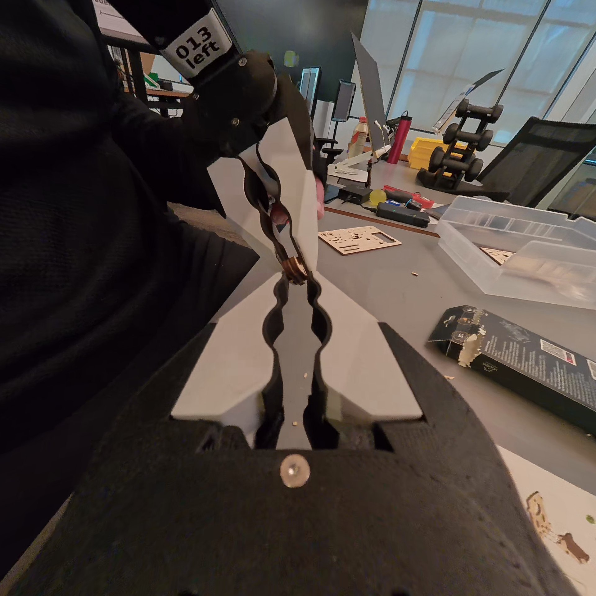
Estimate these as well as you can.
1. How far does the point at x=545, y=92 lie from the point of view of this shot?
The camera is 365.1cm from the point at x=545, y=92.
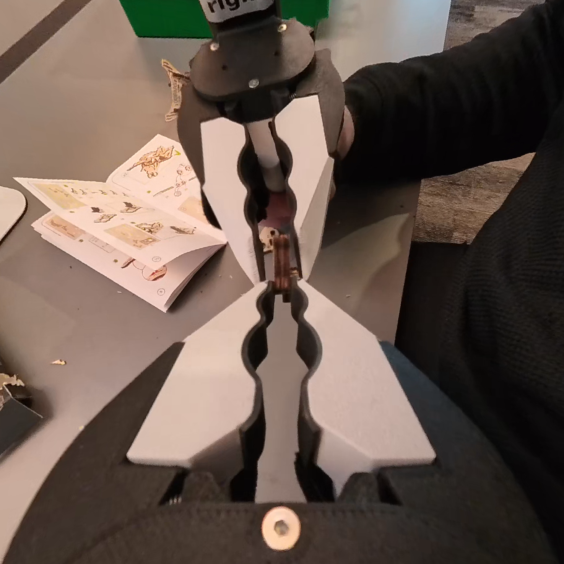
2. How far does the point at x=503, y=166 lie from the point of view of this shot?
The camera is 126.6cm from the point at x=503, y=166.
